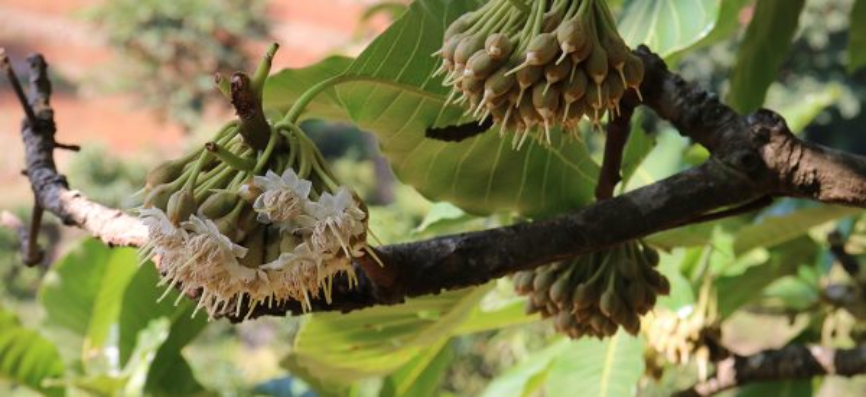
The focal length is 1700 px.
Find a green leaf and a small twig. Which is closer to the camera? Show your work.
Green leaf: pixel (377, 335), depth ≈ 79.9 cm
Small twig: pixel (614, 152), depth ≈ 67.8 cm
Comparison: 67.8 < 79.9
Closer: small twig
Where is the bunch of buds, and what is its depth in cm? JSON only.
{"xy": [251, 212], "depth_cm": 55.6}
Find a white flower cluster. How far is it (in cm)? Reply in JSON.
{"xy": [276, 279], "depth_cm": 55.4}
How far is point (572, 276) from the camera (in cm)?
74.1
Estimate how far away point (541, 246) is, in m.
0.636
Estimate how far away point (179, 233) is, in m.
0.552
